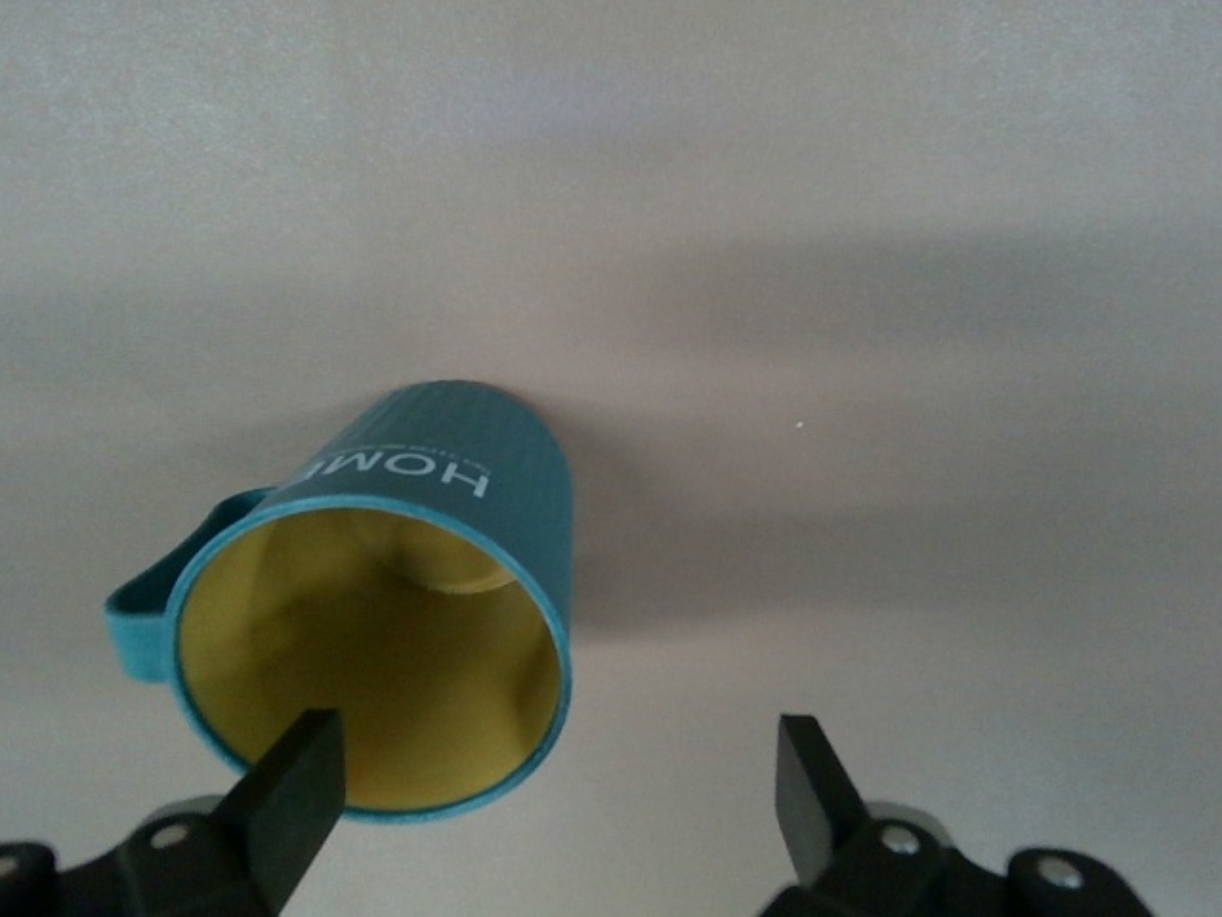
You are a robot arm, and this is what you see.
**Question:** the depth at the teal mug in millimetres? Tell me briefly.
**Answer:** 257mm, roughly.

